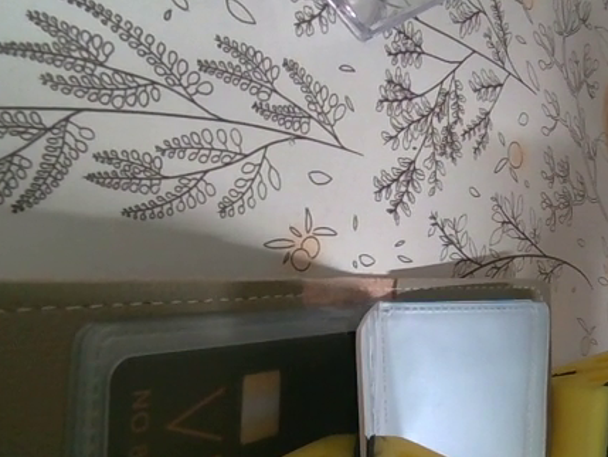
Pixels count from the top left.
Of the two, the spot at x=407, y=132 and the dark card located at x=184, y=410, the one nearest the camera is the dark card located at x=184, y=410.
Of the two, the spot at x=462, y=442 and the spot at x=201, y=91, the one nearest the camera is the spot at x=201, y=91.
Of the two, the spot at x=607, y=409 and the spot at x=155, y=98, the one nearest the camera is the spot at x=155, y=98.
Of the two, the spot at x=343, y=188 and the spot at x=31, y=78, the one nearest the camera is the spot at x=31, y=78.
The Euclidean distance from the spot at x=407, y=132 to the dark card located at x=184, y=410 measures 3.6 inches.
